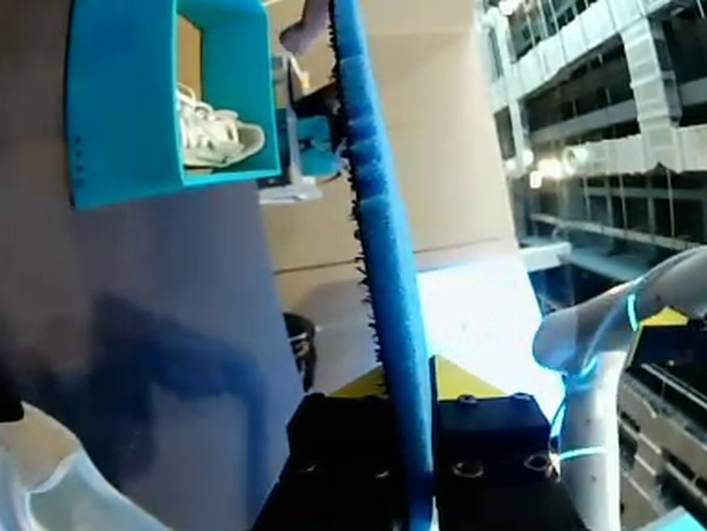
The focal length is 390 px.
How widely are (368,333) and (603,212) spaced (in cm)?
547.6

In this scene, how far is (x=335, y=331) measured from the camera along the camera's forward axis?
235.9 cm

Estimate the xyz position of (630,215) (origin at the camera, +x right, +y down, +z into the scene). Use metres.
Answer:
(4.456, -0.681, 5.111)

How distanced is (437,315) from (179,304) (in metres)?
1.673

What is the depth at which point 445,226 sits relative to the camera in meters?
2.345

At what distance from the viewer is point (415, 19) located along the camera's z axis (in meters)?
2.215

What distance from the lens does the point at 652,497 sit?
4333mm

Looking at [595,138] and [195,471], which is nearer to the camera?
[195,471]

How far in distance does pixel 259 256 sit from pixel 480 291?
1.438 meters

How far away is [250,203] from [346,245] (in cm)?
151.0

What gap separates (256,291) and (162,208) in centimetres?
39.8

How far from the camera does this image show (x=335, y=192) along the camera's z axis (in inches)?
93.44

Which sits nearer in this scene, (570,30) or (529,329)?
(529,329)

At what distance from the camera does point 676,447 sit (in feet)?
13.057

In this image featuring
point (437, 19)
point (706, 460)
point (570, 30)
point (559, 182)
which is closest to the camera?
point (437, 19)

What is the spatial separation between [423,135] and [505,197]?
0.669 metres

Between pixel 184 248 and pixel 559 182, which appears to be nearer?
pixel 184 248

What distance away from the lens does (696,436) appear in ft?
11.893

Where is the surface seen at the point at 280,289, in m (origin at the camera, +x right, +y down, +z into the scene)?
(-0.461, 0.155, 2.411)

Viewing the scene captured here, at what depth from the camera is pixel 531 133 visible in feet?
21.839

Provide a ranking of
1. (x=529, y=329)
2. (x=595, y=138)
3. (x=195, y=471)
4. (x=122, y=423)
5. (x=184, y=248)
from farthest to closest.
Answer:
1. (x=595, y=138)
2. (x=529, y=329)
3. (x=184, y=248)
4. (x=195, y=471)
5. (x=122, y=423)

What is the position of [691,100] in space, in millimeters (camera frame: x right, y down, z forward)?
(4243, -1988, 3203)

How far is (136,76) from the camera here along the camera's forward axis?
0.275 meters
